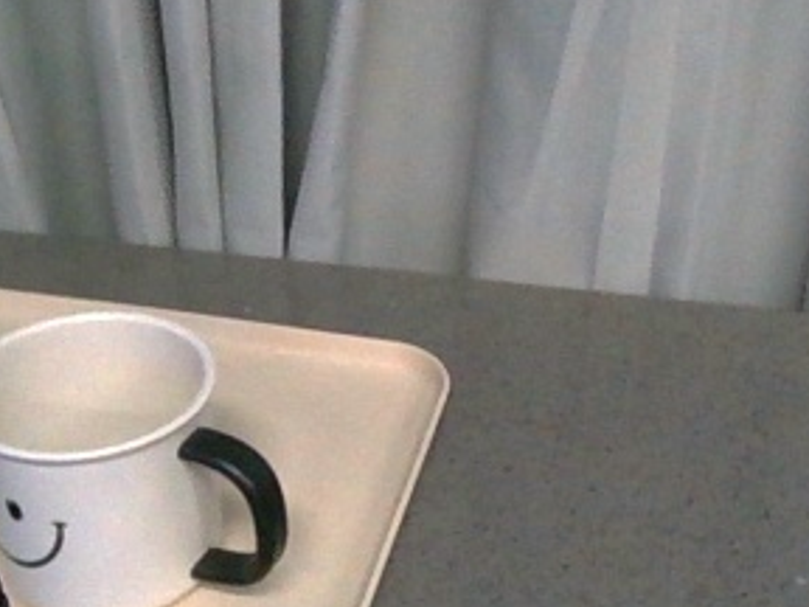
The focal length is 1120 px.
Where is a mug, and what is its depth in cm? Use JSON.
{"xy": [77, 408], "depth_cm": 47.1}
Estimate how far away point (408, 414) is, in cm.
54.4
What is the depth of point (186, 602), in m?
0.435
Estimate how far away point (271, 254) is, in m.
0.694
